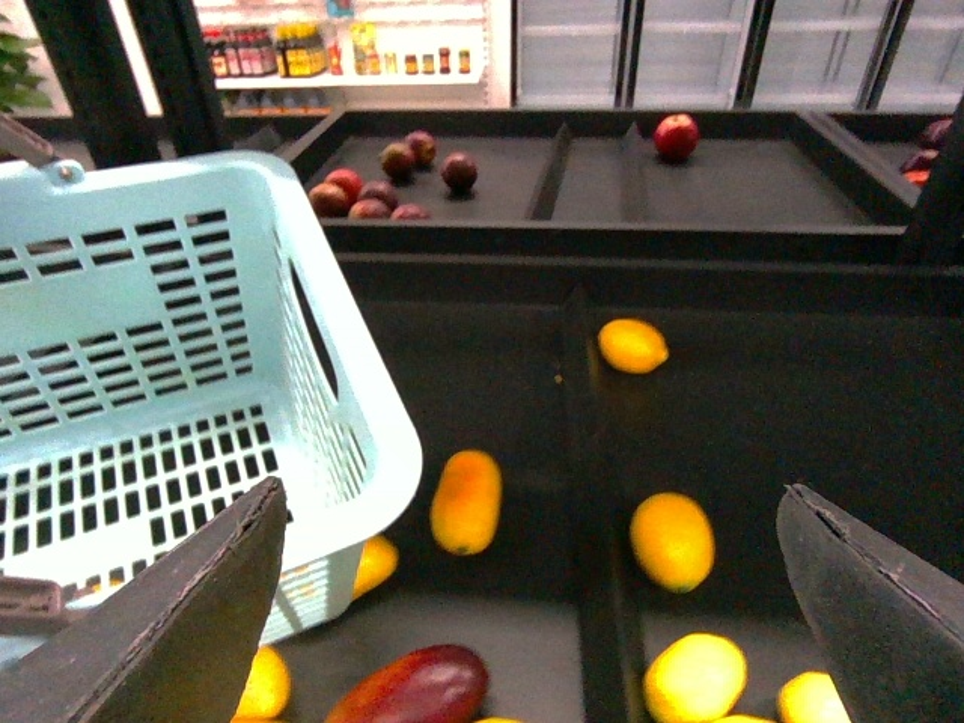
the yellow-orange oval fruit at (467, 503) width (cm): 6
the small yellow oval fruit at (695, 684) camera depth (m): 0.40
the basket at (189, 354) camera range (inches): 19
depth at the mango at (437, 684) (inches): 15
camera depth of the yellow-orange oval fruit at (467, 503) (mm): 522
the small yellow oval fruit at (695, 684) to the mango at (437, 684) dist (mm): 171
